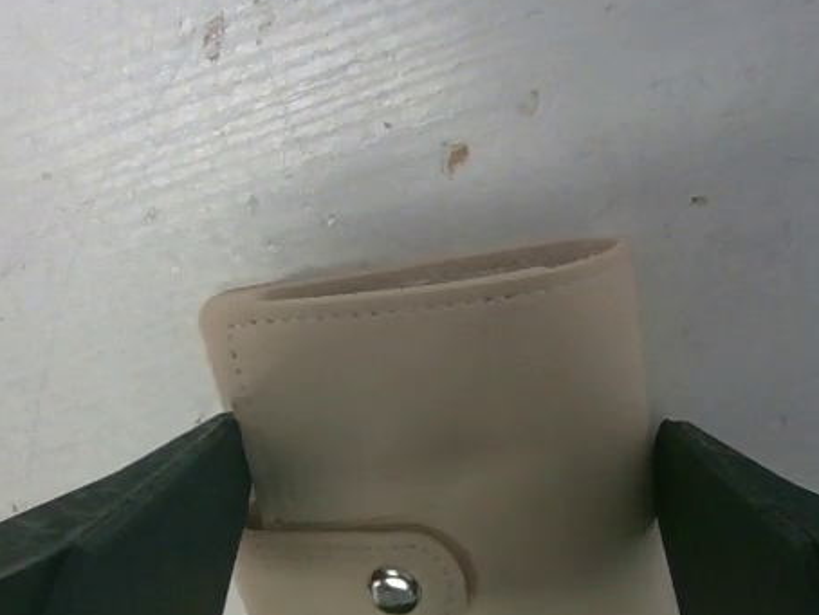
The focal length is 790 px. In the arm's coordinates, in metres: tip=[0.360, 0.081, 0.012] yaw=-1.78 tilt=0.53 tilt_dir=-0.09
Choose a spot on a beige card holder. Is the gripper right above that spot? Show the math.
Beige card holder: at (453, 574)
Going straight down, the gripper lands at: (450, 433)
Gap right in the image ≈ 0.003 m
Gap up in the image ≈ -0.015 m
Image right, in the arm's axes = (cos(yaw), sin(yaw)) = (cos(-1.78), sin(-1.78)) = (-0.208, -0.978)
Image up, in the arm's axes = (-sin(yaw), cos(yaw)) = (0.978, -0.208)
Move = gap right × image right + gap up × image up = 0.003 × (-0.208, -0.978) + (-0.015) × (0.978, -0.208) = (-0.015, 0.000) m
New position = tip + move = (0.360, 0.081) + (-0.015, 0.000) = (0.345, 0.081) m
Length of the move = √((-0.015)² + 0.000²) = 0.015 m
Lined up (within 0.02 m)? 0.015 < 0.02, so yes
